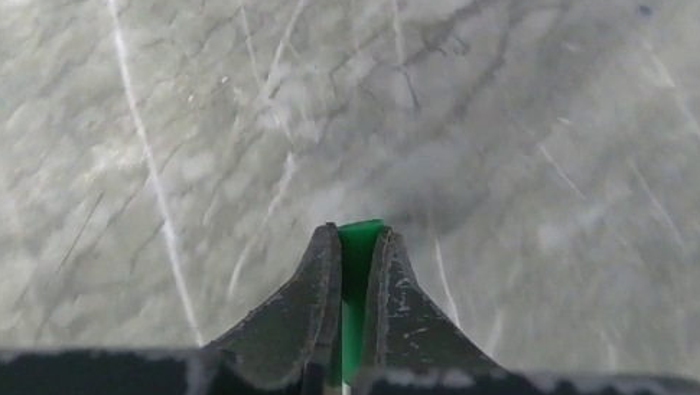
In camera coordinates, the spot at (139,139) has a depth of 17.6 centimetres.
In camera coordinates, the small green marker cap near (361,255) has a depth of 12.4 centimetres.
In camera coordinates, the spot at (332,172) has a depth of 18.1 centimetres.
In camera coordinates, the spot at (641,185) has a depth of 18.7 centimetres.
In camera coordinates, the spot at (399,78) has a depth of 17.6 centimetres.
